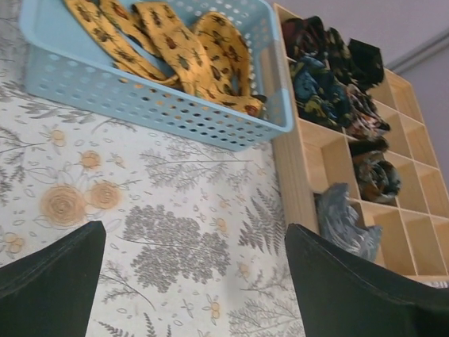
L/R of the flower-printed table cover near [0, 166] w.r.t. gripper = Left
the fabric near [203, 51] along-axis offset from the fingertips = 33 cm
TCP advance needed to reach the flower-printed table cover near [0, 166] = 12 cm
